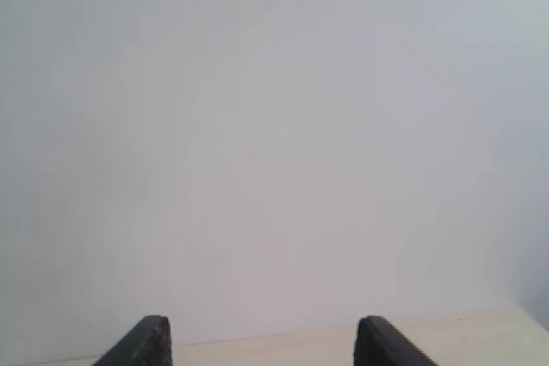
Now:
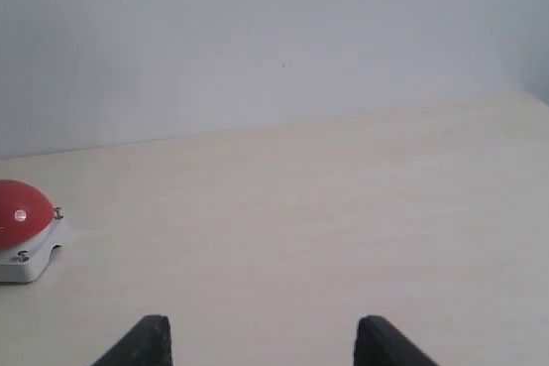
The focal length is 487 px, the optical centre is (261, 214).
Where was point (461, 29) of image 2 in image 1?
[464, 258]
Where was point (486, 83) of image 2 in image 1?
[491, 299]
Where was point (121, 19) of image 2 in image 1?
[181, 252]
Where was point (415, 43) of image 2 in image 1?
[425, 268]
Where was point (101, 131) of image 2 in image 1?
hidden
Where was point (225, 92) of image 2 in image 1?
[263, 304]
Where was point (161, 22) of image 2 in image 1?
[213, 253]
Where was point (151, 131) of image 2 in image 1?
[197, 334]
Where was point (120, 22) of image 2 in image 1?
[180, 253]
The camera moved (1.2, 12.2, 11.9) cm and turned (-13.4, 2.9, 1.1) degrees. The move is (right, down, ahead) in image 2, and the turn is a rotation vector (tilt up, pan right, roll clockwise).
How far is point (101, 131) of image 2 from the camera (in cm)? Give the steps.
Match in image 1: hidden, so can't triangulate
Depth by eye ~ 66.4 cm
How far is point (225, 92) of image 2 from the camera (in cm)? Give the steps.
Match in image 1: (263, 304)
Lens distortion: small
With the camera's turn undone = (263, 304) rotated by (13.4, -2.9, -1.1) degrees = (239, 189)
Parallax in y = 189 - 92 = 97 px
Pixels from centre = 189 - 214 = -25 px
Depth = (focal length * move down - pixels from centre * move ahead) / parallax = (487 * 12.2 - (-25) * 11.9) / 97 = (5941.4 - (-297.5)) / 97 = 6238.9 / 97 = 64.3 cm
